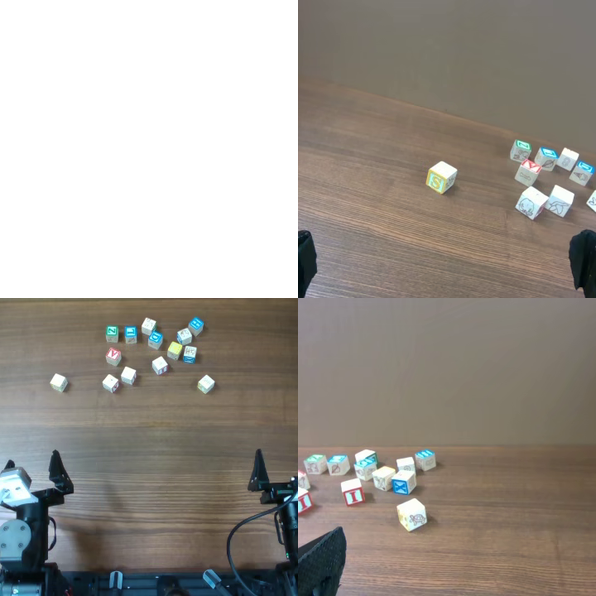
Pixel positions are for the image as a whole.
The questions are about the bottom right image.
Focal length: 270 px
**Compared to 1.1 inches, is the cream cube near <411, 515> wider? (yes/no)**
yes

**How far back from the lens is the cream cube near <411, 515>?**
The estimated depth of the cream cube near <411, 515> from the camera is 15 inches.

